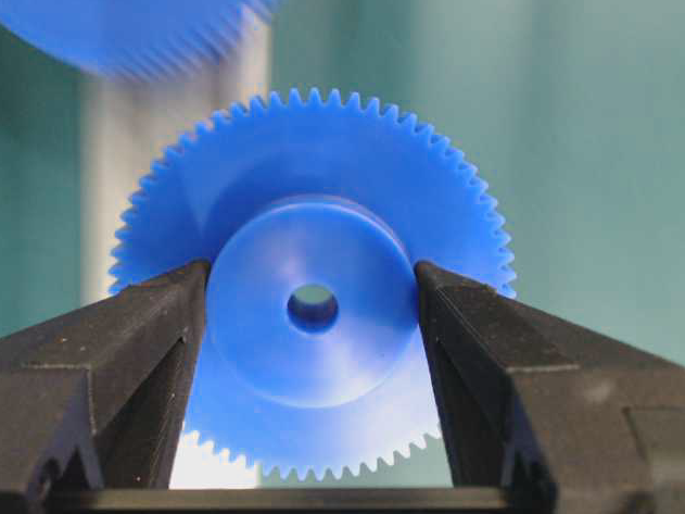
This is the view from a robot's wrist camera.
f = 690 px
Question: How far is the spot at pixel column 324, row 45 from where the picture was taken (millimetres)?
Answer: approx. 290 millimetres

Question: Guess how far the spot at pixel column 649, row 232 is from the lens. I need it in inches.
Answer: approx. 11.3 inches

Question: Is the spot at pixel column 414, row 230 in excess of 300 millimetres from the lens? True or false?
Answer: false

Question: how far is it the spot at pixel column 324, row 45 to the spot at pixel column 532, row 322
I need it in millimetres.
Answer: approx. 206 millimetres

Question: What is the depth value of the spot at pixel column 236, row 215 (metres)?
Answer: approx. 0.167 metres

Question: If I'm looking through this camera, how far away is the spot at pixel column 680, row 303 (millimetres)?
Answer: approx. 286 millimetres

